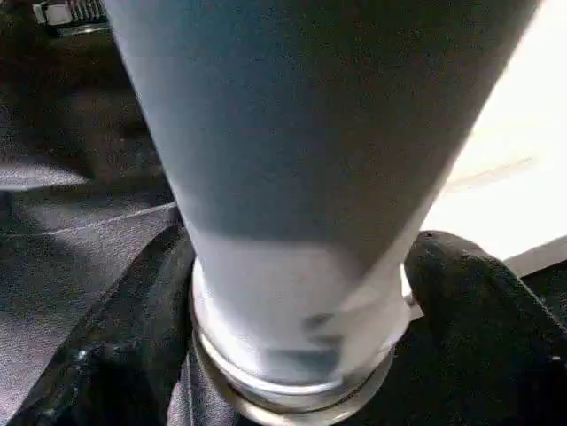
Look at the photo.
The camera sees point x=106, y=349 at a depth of 2.3 inches.
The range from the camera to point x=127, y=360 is 2.4 inches.
